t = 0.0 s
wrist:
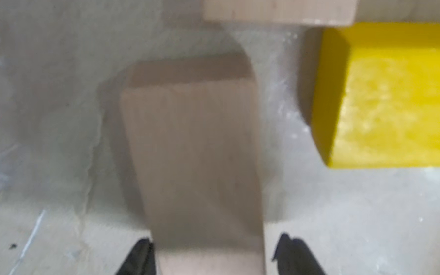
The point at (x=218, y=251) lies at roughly 9.0 centimetres from the camera.
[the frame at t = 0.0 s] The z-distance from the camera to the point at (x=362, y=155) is 7.6 centimetres.
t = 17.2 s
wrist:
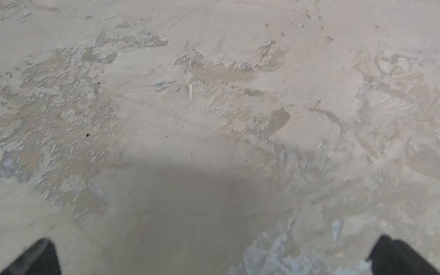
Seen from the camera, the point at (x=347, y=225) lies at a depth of 16.7 centimetres.
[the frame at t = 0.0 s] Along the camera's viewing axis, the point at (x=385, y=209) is 10.6 centimetres out.
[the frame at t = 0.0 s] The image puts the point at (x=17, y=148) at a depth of 9.1 centimetres.
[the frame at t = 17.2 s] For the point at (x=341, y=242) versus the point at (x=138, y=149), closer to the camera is the point at (x=341, y=242).
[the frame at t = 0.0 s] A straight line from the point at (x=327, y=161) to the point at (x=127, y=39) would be 5.2 centimetres long.
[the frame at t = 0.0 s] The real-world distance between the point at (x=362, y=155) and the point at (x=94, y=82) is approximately 6.5 centimetres.
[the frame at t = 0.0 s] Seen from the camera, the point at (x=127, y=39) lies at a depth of 7.4 centimetres.
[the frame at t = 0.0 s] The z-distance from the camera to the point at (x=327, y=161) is 7.7 centimetres.
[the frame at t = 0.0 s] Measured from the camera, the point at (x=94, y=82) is 8.0 centimetres away.
